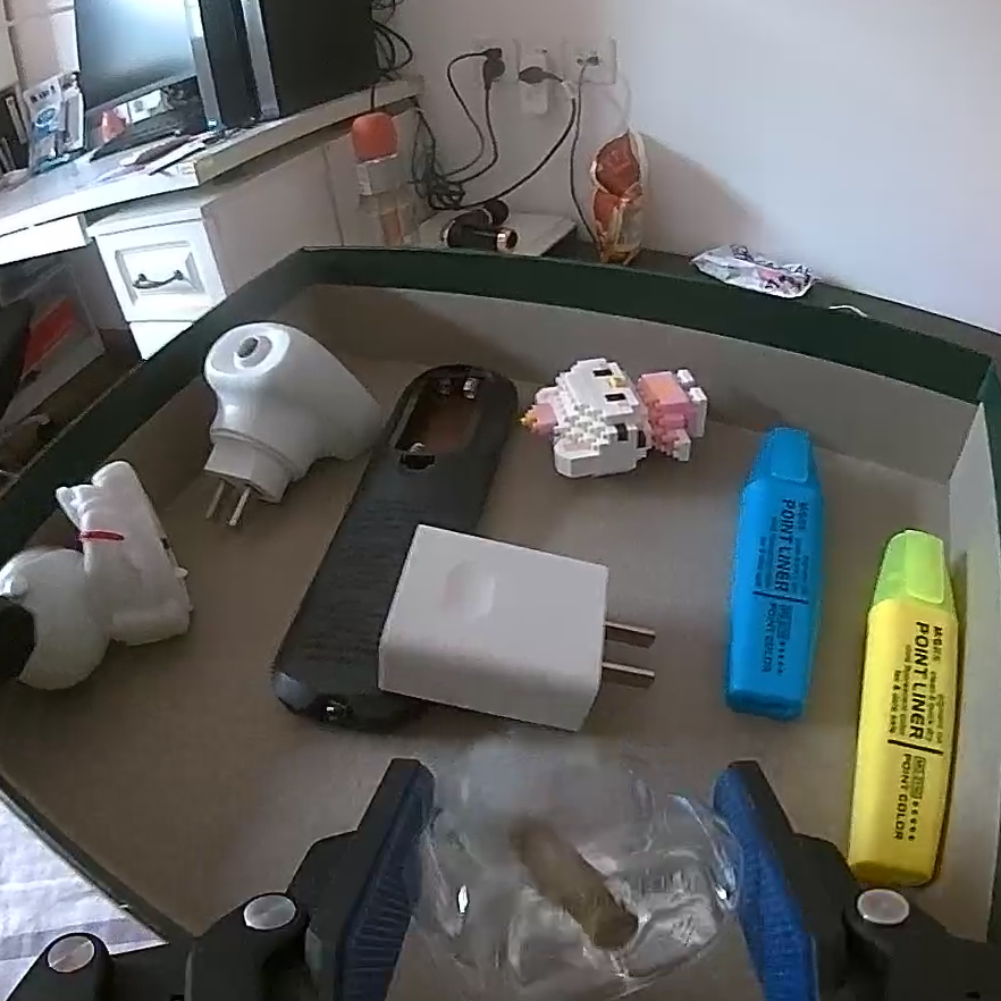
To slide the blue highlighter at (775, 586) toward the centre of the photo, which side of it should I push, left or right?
Right.
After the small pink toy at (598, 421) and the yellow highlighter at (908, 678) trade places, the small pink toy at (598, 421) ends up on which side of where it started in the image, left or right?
Right.
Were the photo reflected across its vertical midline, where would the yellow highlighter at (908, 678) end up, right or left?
Left.
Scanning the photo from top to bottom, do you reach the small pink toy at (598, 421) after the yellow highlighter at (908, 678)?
No.
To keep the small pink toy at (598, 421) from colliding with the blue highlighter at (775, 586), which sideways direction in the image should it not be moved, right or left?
Right.
